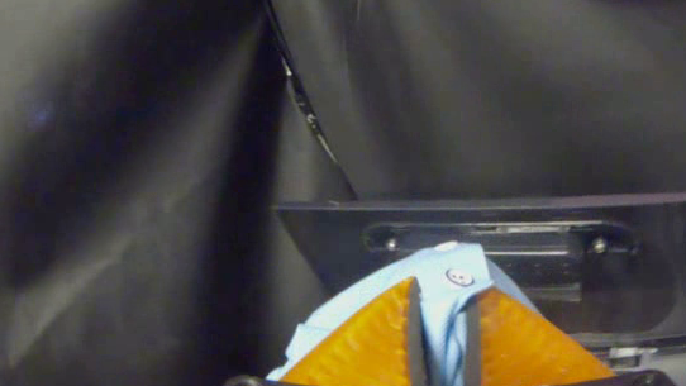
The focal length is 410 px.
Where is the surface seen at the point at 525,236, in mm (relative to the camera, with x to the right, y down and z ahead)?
(106, 32, 228)

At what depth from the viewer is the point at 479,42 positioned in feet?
1.298

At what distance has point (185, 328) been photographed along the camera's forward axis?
41.3 cm

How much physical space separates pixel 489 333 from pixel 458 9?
39.0 cm

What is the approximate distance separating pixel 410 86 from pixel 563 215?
0.313 meters

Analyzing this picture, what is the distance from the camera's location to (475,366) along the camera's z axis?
3.50 inches

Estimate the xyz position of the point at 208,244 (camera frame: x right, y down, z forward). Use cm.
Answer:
(-14.2, 6.6, 41.9)

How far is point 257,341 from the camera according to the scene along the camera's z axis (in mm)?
491

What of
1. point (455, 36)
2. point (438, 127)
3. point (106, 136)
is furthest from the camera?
point (438, 127)

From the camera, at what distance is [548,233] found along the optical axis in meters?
0.220

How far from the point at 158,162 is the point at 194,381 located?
0.297 m

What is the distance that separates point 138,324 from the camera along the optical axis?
1.221ft

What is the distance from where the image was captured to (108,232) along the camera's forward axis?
13.47 inches

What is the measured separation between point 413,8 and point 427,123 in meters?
0.165

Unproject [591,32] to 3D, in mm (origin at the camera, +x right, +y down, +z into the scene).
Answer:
(241, -177, 324)

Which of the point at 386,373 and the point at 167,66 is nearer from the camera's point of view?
the point at 386,373

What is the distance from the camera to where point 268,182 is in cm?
46.3

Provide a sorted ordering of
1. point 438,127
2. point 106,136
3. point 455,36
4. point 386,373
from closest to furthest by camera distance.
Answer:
point 386,373, point 106,136, point 455,36, point 438,127

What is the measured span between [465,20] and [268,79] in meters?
0.224

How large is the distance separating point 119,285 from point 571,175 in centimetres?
51.7

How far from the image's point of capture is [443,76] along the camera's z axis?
1.458 feet

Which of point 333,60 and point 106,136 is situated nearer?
point 106,136
